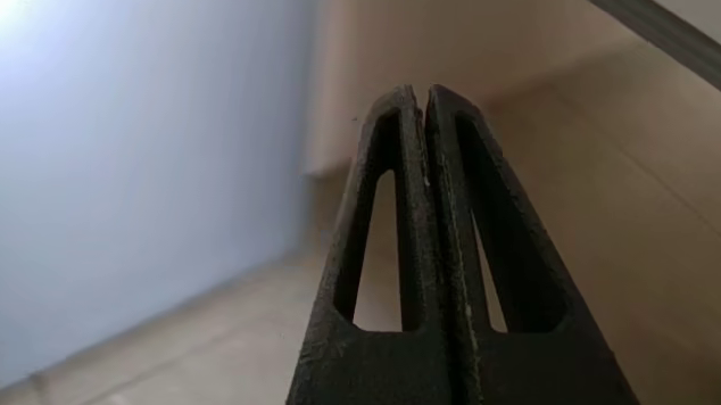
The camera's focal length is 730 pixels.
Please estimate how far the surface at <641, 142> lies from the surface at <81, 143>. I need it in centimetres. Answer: 117.0 centimetres
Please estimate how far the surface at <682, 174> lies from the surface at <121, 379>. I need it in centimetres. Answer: 114.0 centimetres
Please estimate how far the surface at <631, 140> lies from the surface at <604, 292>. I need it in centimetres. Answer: 39.8 centimetres
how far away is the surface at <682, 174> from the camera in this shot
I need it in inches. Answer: 59.8 inches
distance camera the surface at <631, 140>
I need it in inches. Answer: 61.6 inches
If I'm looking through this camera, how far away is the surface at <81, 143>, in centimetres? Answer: 83.8 centimetres
